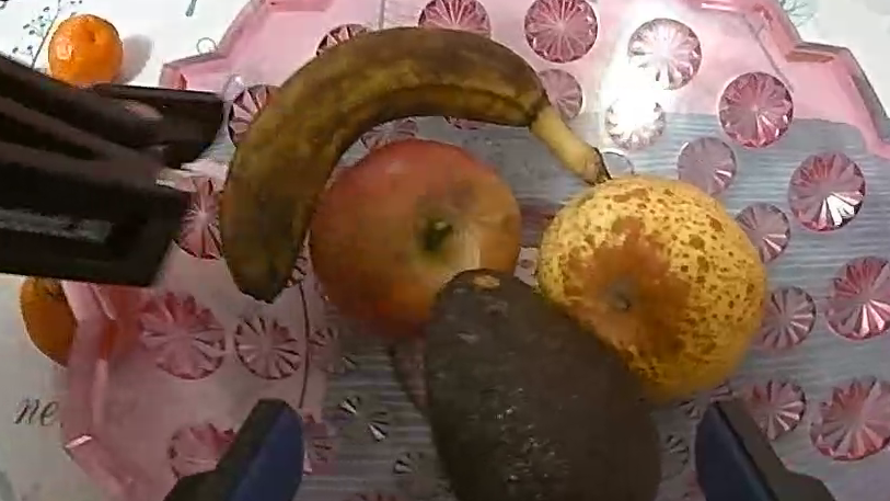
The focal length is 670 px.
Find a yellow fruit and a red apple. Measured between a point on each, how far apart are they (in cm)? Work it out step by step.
Yellow fruit: at (650, 264), depth ~ 17.8 cm
Red apple: at (414, 215), depth ~ 18.9 cm
Offset across the image ~ 6.6 cm
Depth offset = 18.9 - 17.8 = 1.1 cm
Total distance = sqrt(offset across the image**2 + depth offset**2) = sqrt(6.6**2 + 1.1**2) = 6.7 cm
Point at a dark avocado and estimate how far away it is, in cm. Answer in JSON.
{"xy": [547, 443], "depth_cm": 14.7}
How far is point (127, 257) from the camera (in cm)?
9.9
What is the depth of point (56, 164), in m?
0.09
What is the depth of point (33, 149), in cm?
8.5
